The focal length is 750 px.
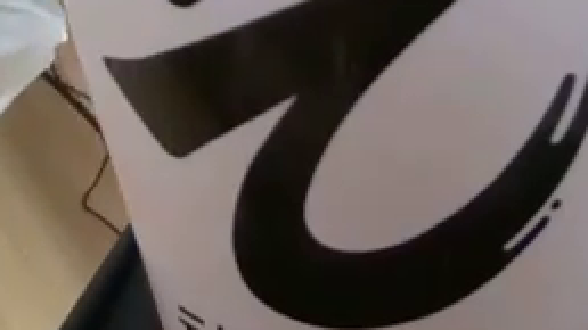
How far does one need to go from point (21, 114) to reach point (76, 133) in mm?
51

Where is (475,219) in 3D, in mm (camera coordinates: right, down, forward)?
(16, 5, 64)

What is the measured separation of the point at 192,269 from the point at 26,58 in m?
0.327

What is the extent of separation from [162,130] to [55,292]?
377 mm

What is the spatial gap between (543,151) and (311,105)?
20mm

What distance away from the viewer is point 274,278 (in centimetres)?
7.0

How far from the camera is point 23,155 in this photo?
505mm

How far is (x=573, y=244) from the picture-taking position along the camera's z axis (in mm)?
68

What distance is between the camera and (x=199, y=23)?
6.0 cm

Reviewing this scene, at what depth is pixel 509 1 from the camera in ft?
0.182

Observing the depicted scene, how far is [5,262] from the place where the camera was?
15.76 inches

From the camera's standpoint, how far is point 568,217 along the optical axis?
0.066 meters

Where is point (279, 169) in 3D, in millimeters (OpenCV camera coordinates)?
(-1, 1, 64)

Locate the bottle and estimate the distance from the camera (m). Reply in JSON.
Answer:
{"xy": [393, 96], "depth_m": 0.060}

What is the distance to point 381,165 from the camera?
0.062 m
